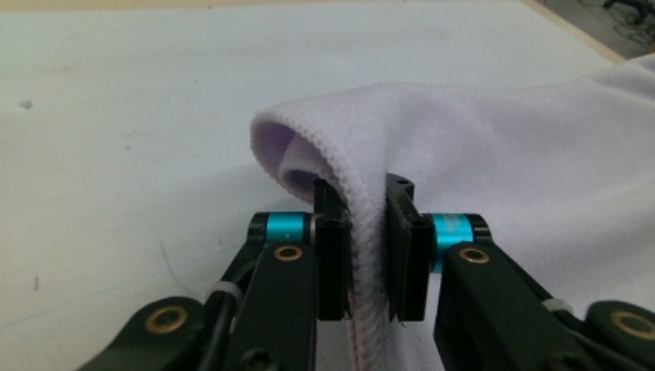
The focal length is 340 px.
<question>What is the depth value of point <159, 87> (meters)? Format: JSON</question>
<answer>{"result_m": 0.197}</answer>
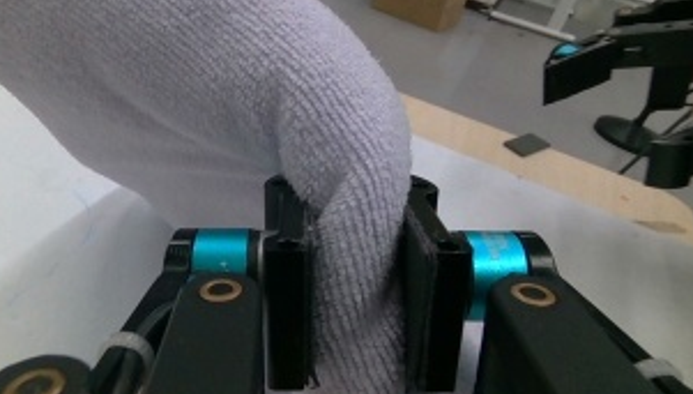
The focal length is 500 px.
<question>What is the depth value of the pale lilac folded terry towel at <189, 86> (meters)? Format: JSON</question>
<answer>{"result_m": 0.095}</answer>
